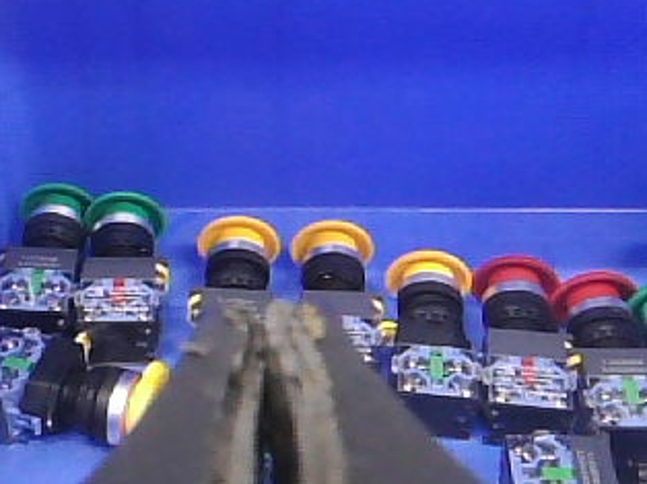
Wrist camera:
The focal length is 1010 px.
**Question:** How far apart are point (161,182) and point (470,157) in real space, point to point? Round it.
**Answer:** 16 cm.

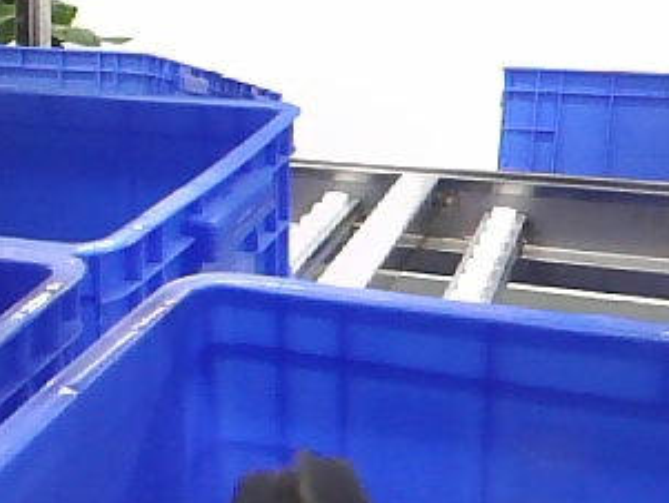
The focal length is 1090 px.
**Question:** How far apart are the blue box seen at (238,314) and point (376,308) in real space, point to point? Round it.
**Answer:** 6 cm.

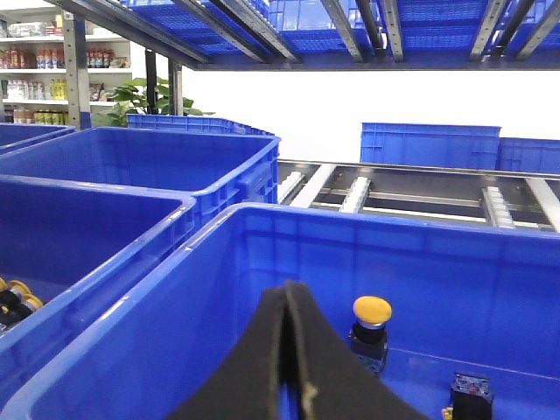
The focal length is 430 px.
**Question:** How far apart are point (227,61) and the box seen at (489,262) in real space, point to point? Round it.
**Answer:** 178 cm.

